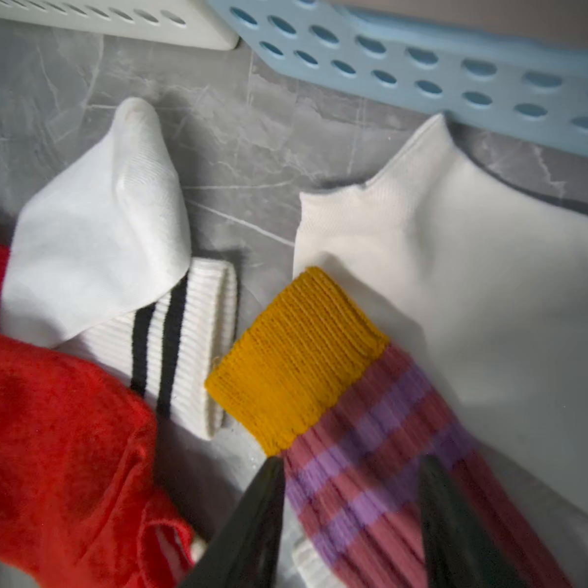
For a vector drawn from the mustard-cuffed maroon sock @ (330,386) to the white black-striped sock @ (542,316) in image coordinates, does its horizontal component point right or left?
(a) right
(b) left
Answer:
(a) right
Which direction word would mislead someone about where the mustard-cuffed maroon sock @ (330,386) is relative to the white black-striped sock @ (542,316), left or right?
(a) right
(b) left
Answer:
(a) right
